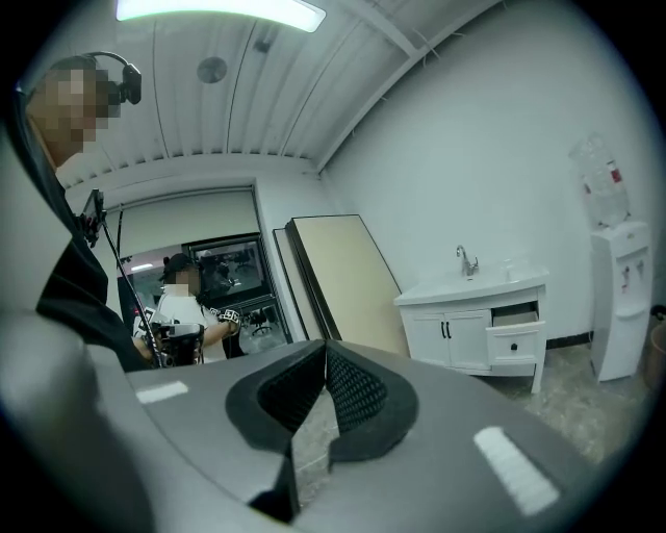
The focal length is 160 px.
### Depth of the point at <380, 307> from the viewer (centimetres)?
148 cm

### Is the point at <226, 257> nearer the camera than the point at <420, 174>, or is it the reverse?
the point at <420, 174>

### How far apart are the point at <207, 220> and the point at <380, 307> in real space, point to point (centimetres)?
220 cm

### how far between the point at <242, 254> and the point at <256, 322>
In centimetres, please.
87 cm

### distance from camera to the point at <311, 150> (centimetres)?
206 cm

